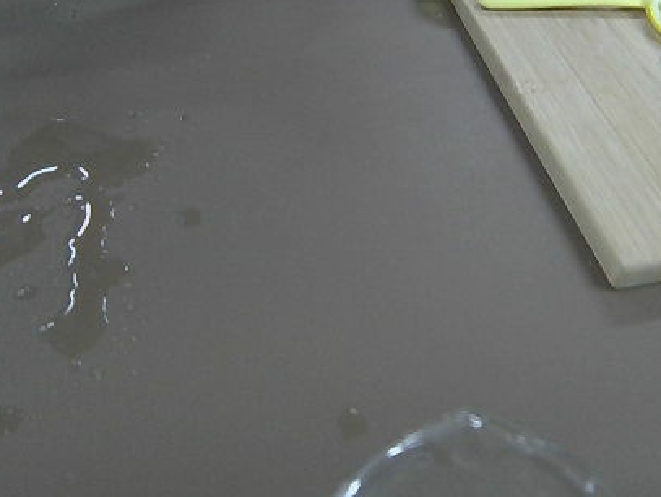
The surface at x=8, y=145 appears at a camera distance of 44.6 centimetres.
Between the surface at x=156, y=161 and the surface at x=8, y=145, the distance is 8.8 centimetres.
As the crow flies, the surface at x=634, y=489 to the surface at x=213, y=21 is 40.4 centimetres.
